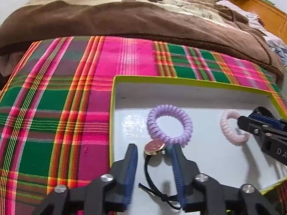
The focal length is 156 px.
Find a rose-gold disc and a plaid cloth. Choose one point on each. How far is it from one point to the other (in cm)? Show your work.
Rose-gold disc: pixel (154, 147), depth ≈ 14.7 cm
Plaid cloth: pixel (56, 120), depth ≈ 15.0 cm
Offset across the image ≈ 11.4 cm
Depth offset = 15.0 - 14.7 = 0.3 cm
Straight-line distance = √(offset across the image² + depth offset²) = √(11.4² + 0.3²) = 11.4 cm
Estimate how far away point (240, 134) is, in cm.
18.7
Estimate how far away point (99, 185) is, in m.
0.071
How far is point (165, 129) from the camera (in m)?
0.175
